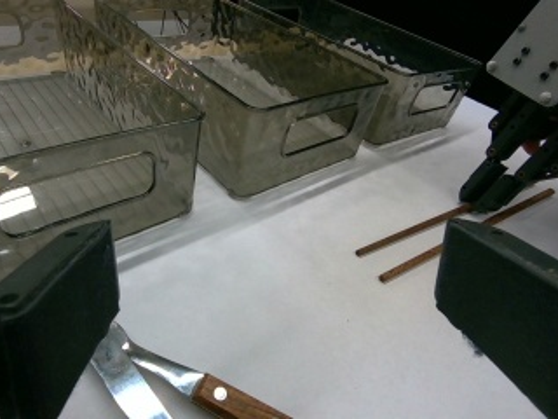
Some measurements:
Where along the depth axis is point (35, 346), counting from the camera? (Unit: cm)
That's 5.8 cm.

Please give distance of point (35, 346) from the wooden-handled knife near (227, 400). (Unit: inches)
4.8 in or so.

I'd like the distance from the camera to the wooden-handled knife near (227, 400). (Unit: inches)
Roughly 6.4 in from the viewpoint.

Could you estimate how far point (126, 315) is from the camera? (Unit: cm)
The camera is 19.5 cm from point (126, 315).

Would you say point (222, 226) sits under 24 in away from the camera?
yes

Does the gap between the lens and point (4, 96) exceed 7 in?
yes

